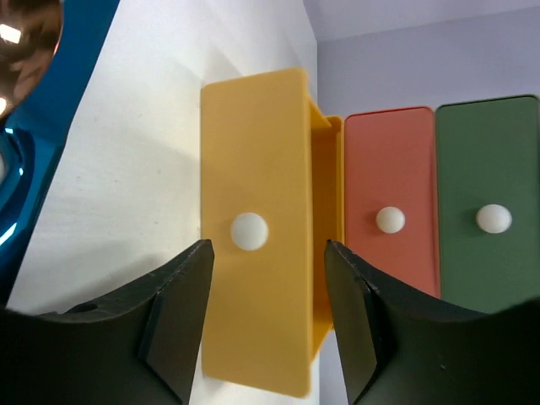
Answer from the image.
From the camera's perspective, should a hand pushing the blue knife seen at <51, 126> sideways toward the gripper start on its left or right side?
Answer: Left.
If you crop this photo from the bottom edge upward, is the copper spoon seen at <21, 42> the last of the two to be cut away, compared with the blue knife seen at <51, 126>?
Answer: Yes.
